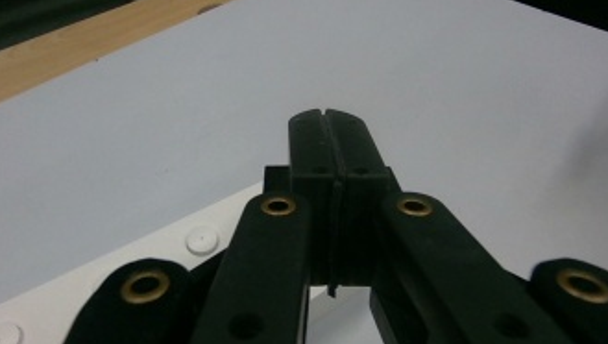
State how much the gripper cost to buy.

Can't tell from the photo.

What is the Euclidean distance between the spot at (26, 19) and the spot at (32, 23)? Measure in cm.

4.4

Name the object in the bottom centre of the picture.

A black robotic gripper.

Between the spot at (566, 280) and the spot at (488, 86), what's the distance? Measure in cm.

32.9

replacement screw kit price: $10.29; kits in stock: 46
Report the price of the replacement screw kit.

The replacement screw kit costs $10.29.

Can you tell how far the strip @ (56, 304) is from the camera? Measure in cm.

16.0

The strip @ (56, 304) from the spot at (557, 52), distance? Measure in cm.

46.2

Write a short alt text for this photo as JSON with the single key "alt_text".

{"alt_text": "Closed black gripper with brass-coloured rings above a pale grey surface"}

